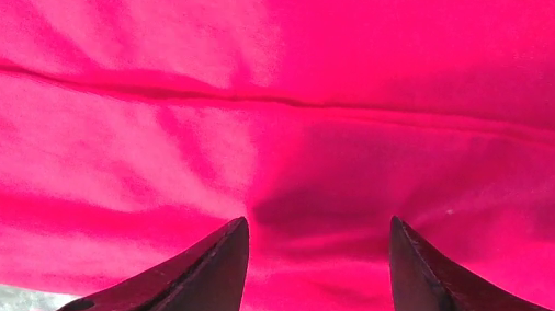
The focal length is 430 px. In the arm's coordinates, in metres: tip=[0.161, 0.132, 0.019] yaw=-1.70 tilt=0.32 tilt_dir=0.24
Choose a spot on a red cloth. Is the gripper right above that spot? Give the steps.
Red cloth: at (317, 77)
Where the gripper would land: (321, 212)
Error right in the image ≈ 0.000 m
Error up in the image ≈ 0.050 m
Image right, in the arm's axes = (cos(yaw), sin(yaw)) = (cos(-1.70), sin(-1.70)) = (-0.129, -0.992)
Image up, in the arm's axes = (-sin(yaw), cos(yaw)) = (0.992, -0.129)
Move = error right * image right + error up * image up = 0.000 * (-0.129, -0.992) + 0.050 * (0.992, -0.129) = (0.050, -0.006) m
New position = tip + move = (0.161, 0.132) + (0.050, -0.006) = (0.211, 0.126) m
Length of the move = sqrt(0.050^2 + (-0.006)^2) = 0.050 m
Lined up (within 0.02 m)? 0.050 >= 0.02, so no
